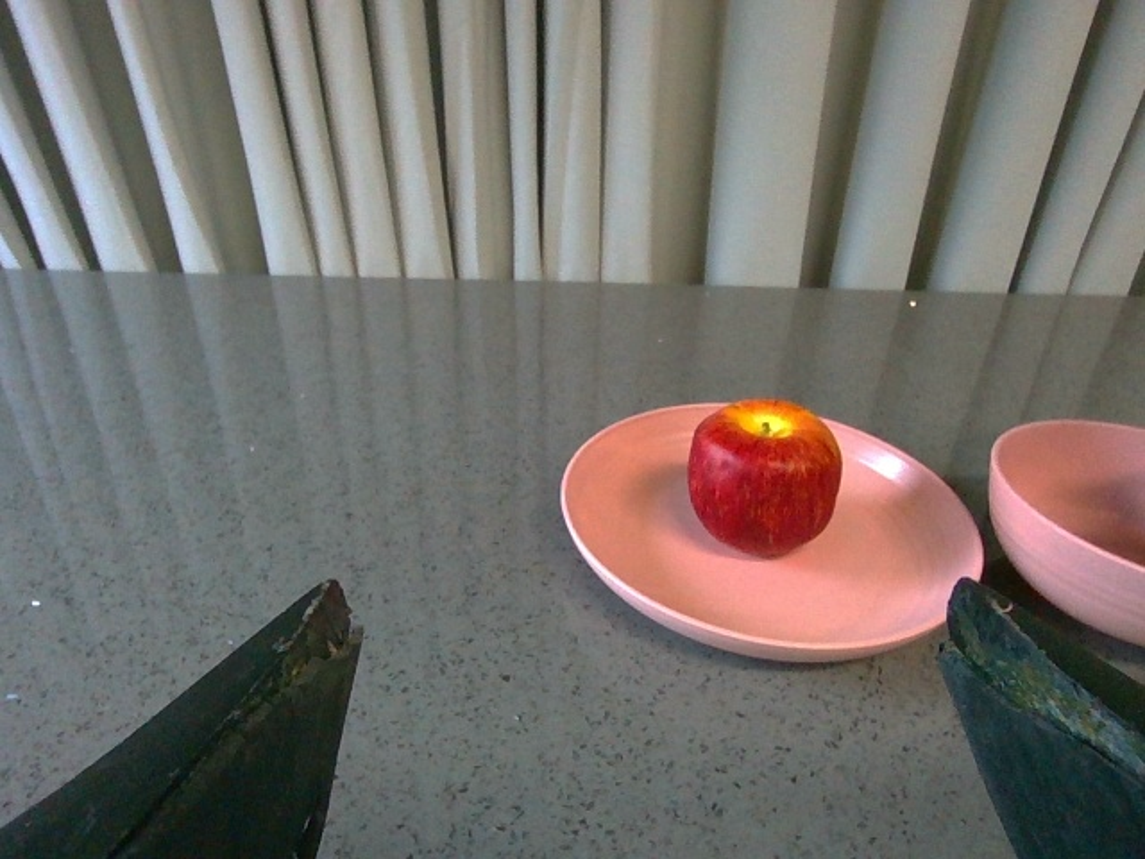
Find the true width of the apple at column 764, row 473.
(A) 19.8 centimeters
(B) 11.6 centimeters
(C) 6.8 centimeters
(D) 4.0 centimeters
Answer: C
